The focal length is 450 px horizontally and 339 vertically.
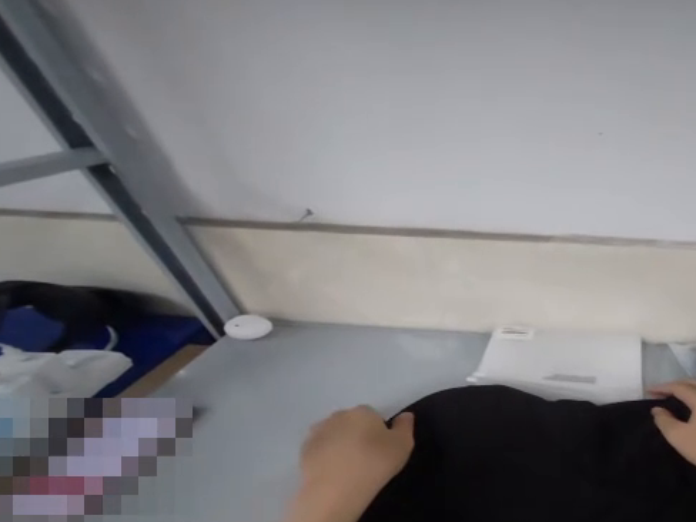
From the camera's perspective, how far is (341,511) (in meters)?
0.29

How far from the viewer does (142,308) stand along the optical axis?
30.26 inches

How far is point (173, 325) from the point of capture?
0.82 meters

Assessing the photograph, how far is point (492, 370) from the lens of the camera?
49.9 centimetres

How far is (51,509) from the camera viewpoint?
511 mm

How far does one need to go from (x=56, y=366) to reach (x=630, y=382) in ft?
2.12

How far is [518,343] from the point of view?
1.798 feet

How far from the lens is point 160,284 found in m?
0.74

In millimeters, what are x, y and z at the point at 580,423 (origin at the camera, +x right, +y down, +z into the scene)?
(232, 223, 408)

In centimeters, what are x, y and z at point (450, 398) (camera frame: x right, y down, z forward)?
(9.8, 19.2, 46.7)

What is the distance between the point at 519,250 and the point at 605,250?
109 millimetres

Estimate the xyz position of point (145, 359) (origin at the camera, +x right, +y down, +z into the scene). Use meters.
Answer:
(-0.255, 0.181, 0.728)

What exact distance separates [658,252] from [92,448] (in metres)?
0.68

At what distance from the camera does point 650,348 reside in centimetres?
48.7

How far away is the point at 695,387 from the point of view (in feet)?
1.06
